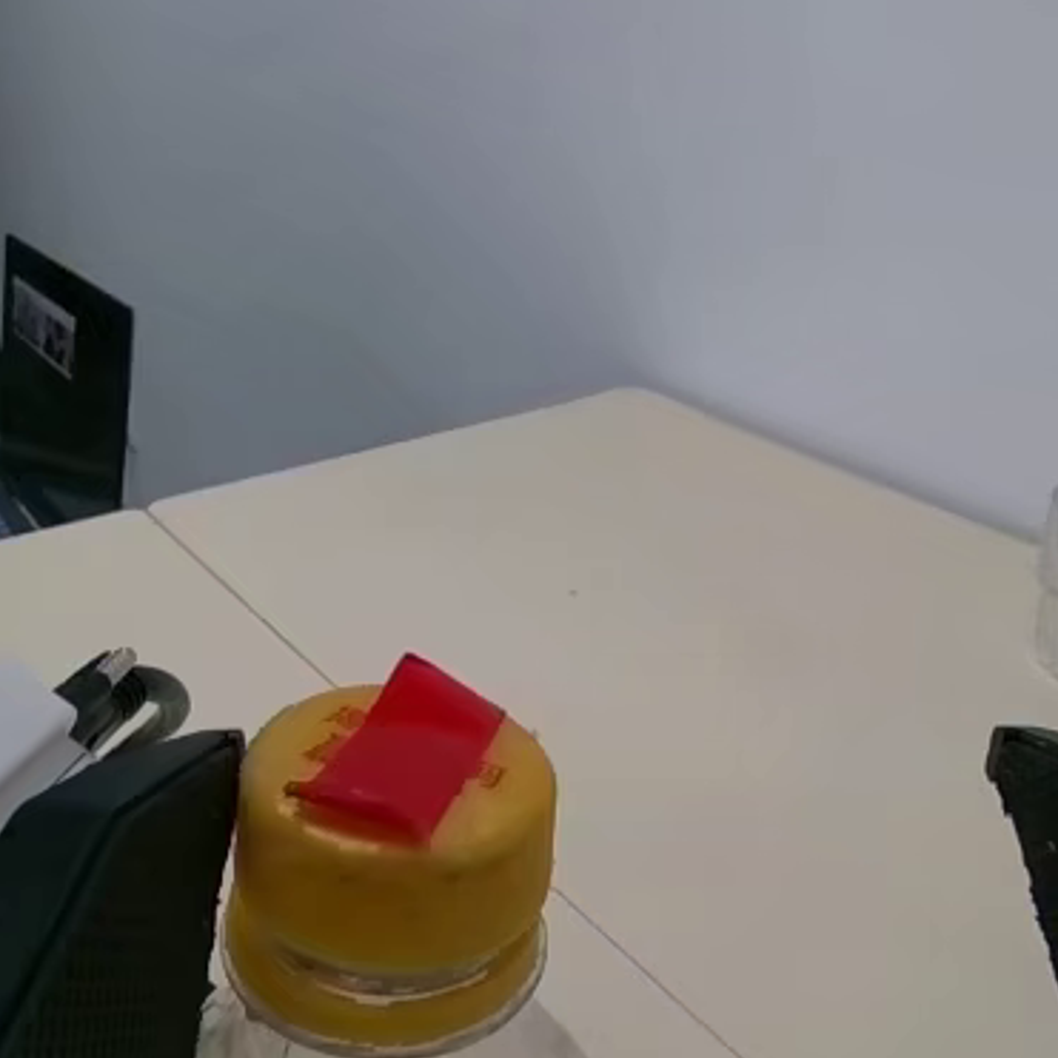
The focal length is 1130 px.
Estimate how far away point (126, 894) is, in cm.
7.3
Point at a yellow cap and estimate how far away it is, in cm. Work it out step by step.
Pixel: (335, 899)
Edge pixels: (239, 849), (545, 886)
Size in the image = sqrt((545 - 239)^2 + (886 - 849)^2) = 308 px
Actual size ≈ 2.6 cm
Depth = focal length * actual size / size in the image = 1130 * 2.6 / 308 = 9.5 cm
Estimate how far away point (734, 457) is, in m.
0.73
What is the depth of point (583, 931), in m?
0.36
